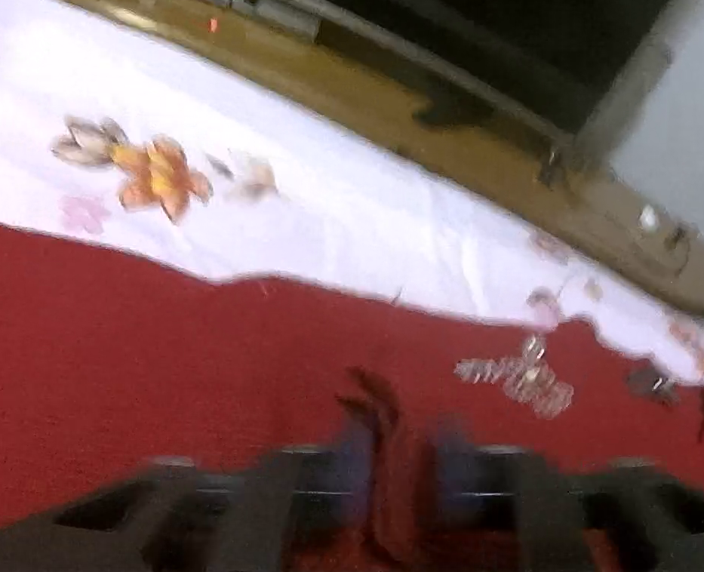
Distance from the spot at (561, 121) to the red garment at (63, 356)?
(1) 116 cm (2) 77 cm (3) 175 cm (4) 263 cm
(2)
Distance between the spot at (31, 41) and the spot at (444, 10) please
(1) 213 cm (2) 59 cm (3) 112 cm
(2)
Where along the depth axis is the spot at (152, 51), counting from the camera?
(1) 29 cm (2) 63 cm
(1)
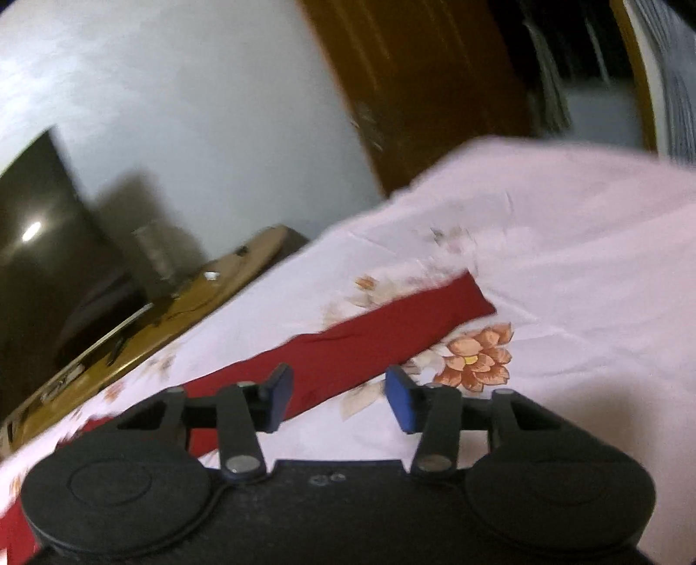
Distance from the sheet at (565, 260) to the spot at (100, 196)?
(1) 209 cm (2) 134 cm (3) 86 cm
(2)
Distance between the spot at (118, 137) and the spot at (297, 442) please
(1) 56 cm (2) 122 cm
(2)
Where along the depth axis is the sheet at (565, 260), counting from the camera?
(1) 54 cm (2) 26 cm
(2)
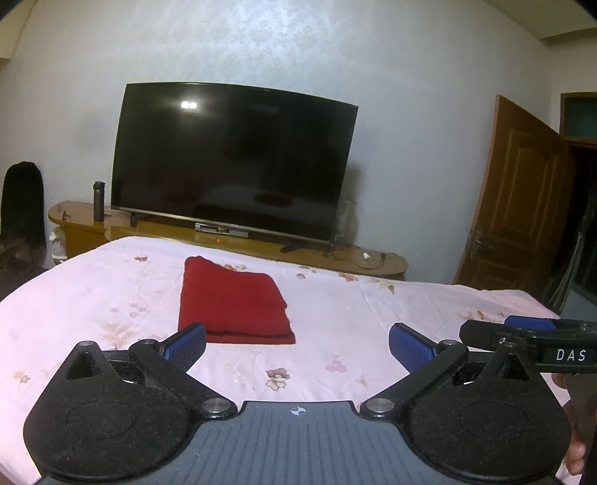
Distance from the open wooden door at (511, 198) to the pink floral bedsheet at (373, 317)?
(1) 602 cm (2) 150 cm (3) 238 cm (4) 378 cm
(2)
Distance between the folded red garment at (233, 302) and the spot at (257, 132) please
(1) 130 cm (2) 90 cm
(2)
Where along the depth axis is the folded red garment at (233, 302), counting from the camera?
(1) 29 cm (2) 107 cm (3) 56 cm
(3)
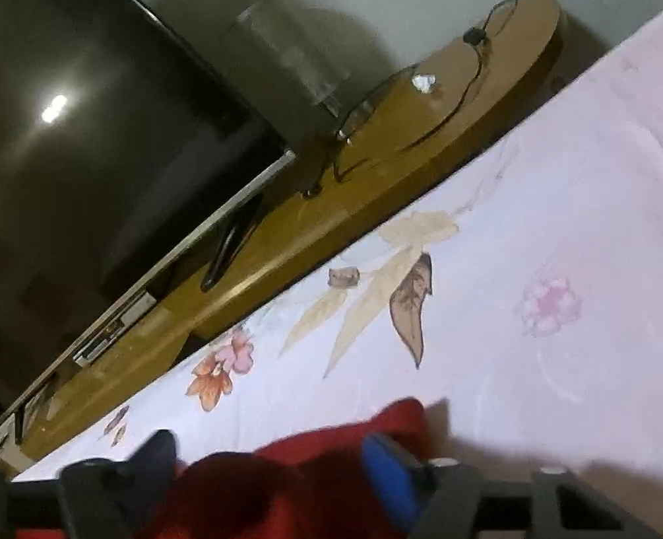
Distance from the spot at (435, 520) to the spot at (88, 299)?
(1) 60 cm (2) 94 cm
(2)
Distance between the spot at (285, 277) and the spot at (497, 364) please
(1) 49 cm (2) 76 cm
(1)
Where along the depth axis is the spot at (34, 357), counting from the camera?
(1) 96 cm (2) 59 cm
(1)
